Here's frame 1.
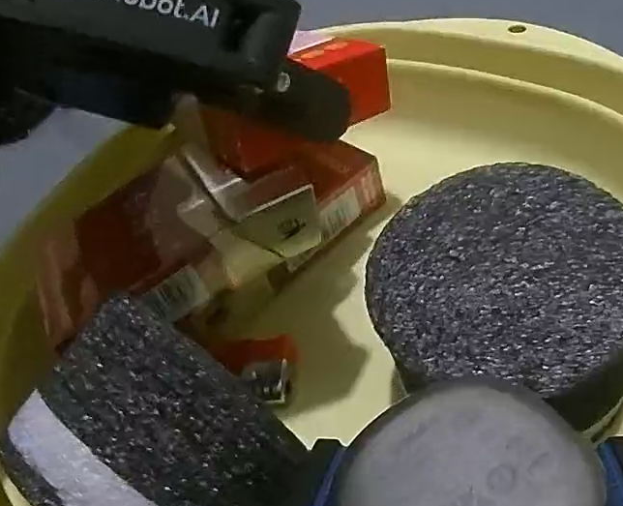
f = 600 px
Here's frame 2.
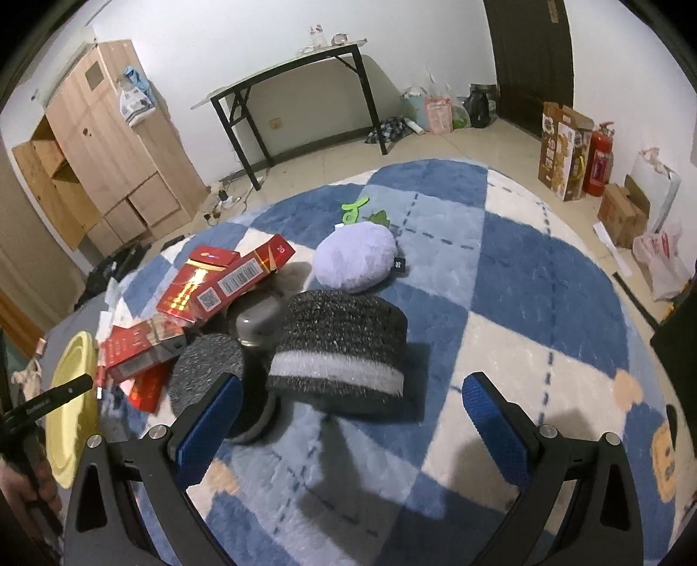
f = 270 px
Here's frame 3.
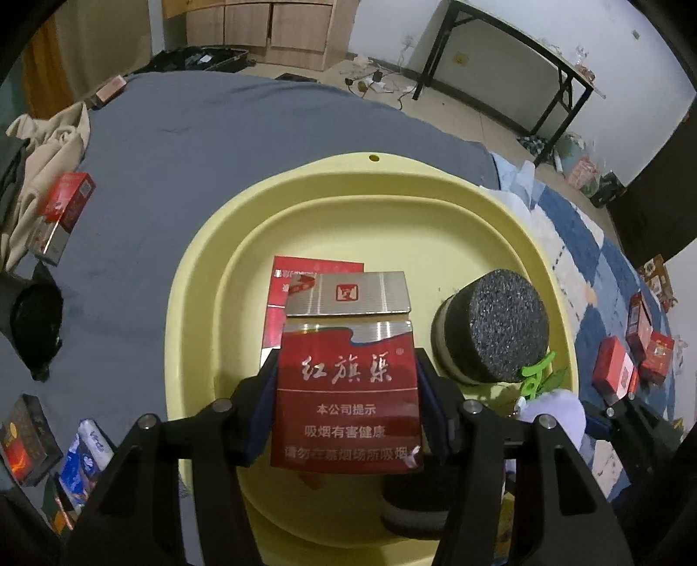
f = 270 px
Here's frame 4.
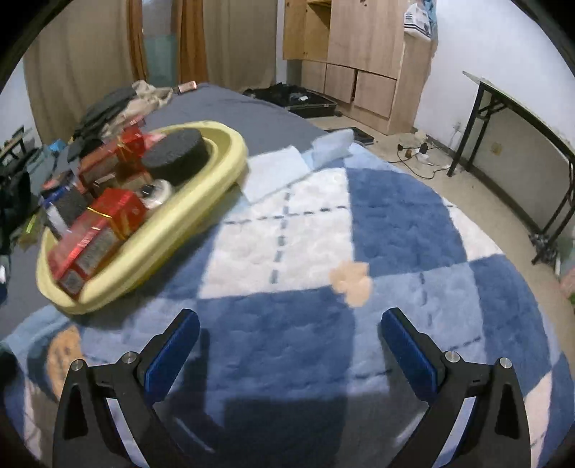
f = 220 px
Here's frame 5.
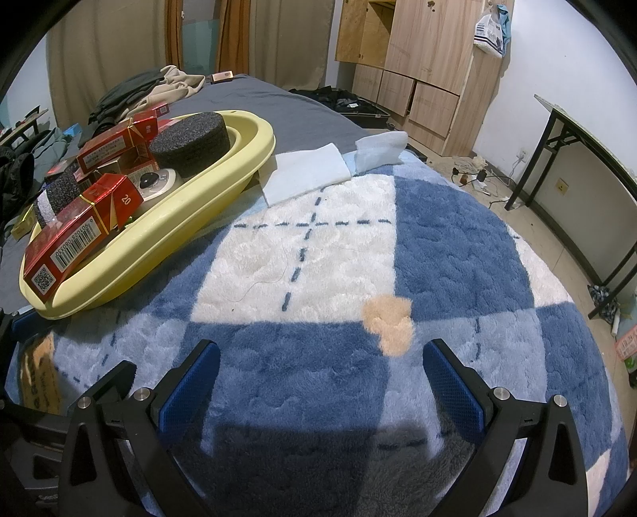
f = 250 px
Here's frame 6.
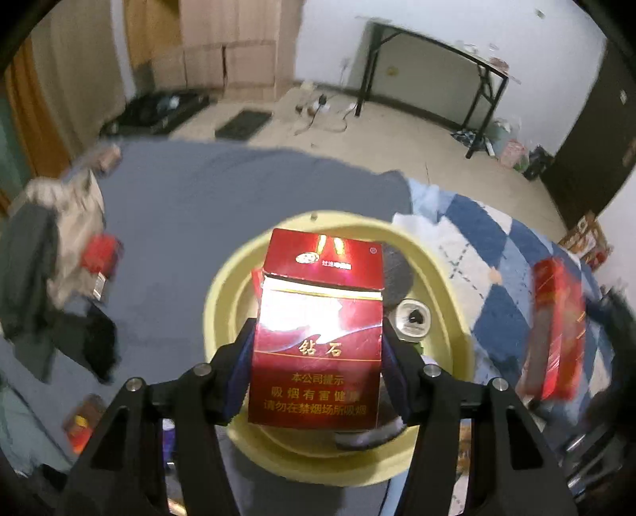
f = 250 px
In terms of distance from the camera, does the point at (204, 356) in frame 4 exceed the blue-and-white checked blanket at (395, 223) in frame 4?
No

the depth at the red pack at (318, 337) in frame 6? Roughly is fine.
Roughly 92 mm from the viewpoint.

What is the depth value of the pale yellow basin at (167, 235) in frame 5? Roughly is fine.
Roughly 118 mm.

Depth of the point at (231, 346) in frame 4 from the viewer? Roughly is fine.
Approximately 116 mm.

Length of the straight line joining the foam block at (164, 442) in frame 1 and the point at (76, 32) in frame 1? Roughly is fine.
76 mm or so.

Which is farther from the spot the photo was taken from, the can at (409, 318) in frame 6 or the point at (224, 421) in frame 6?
Farther: the can at (409, 318) in frame 6

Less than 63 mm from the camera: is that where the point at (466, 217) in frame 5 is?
No

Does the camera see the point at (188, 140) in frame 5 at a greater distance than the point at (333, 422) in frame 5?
Yes

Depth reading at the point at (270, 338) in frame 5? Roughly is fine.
Close to 107 mm.

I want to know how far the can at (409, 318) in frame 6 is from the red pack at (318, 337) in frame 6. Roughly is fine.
160 mm or so.

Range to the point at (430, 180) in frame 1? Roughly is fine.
Depth: 218 mm.

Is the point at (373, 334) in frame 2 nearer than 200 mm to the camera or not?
Yes

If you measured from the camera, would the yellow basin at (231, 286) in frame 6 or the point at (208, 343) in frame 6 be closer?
The point at (208, 343) in frame 6 is the nearer one.

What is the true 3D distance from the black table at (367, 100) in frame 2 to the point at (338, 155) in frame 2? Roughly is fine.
It comes to 467 mm.

